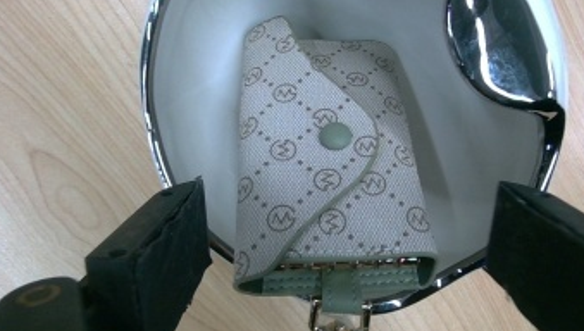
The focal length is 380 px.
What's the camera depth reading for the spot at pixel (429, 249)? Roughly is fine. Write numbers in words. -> four inches
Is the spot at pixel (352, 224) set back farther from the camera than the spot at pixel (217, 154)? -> no
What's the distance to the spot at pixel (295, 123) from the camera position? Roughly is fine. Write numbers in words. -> five inches
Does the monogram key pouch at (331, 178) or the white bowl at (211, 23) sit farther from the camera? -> the white bowl
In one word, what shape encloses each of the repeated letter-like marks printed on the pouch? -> Circle
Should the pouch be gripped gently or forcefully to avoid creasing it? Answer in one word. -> Gently
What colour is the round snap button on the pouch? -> The snap button is green.
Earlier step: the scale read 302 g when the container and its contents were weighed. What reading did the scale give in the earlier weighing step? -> 302 g
